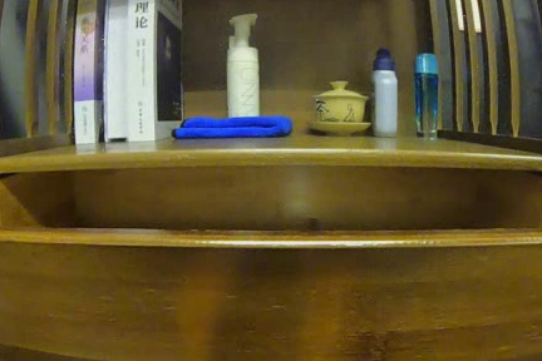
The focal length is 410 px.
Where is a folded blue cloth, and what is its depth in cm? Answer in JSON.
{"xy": [231, 128], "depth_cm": 49.3}
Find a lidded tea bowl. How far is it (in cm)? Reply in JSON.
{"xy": [340, 107], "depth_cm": 51.2}
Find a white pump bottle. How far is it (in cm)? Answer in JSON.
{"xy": [244, 68], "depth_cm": 51.3}
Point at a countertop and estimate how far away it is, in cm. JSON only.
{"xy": [274, 154], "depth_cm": 29.8}
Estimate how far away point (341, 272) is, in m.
0.130
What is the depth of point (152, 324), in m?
0.143
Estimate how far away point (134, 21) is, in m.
0.433
